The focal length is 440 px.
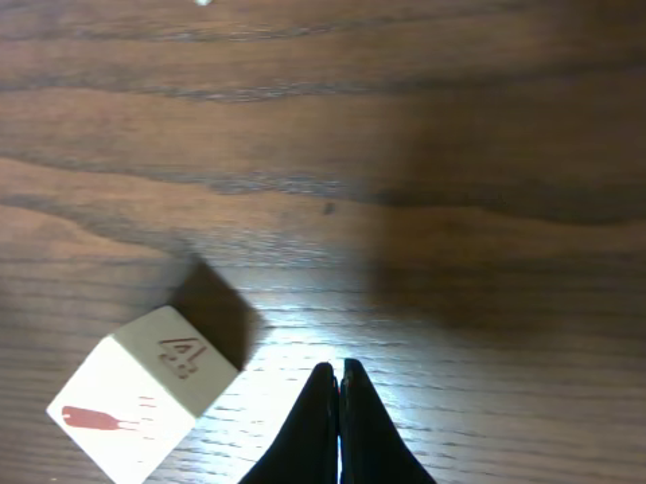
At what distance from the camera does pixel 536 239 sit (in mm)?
112

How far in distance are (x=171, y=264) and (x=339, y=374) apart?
0.06m

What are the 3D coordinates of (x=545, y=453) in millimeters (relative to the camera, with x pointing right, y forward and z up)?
(60, 117, -58)

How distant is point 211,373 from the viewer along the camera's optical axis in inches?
4.76

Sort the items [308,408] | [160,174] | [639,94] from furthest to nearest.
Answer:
[160,174]
[639,94]
[308,408]

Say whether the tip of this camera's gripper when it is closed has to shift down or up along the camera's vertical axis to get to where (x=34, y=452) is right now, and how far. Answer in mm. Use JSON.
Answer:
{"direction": "down", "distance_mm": 38}

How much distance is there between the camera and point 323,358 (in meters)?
0.13

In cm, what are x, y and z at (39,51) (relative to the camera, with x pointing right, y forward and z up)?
(-8.8, 13.5, 5.9)

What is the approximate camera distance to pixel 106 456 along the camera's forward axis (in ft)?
0.36

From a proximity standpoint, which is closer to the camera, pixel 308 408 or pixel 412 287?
pixel 308 408

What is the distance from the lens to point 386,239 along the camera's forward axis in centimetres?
12.0

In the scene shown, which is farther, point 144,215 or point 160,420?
point 144,215

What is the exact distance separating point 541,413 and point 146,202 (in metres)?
0.13

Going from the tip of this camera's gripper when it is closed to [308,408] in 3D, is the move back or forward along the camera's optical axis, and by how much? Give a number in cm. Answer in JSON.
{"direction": "back", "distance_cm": 2.2}

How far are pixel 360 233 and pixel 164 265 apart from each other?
0.199 feet

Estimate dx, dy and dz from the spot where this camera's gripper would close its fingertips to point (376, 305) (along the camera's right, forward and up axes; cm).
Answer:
(1.3, 2.7, 1.7)

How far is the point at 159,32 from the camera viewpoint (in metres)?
0.13

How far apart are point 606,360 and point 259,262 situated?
0.10 meters

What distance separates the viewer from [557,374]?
0.374ft

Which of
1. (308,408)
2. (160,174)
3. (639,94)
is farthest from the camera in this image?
(160,174)

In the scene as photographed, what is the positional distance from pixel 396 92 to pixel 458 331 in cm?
6.7

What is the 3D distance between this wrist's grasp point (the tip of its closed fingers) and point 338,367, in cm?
3.1

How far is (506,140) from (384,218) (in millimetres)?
37

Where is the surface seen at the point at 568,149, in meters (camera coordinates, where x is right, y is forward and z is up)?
(0.062, 0.108, 0.023)

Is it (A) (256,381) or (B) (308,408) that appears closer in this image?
(B) (308,408)

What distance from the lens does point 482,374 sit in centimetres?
11.8

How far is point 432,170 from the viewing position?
11.6 cm
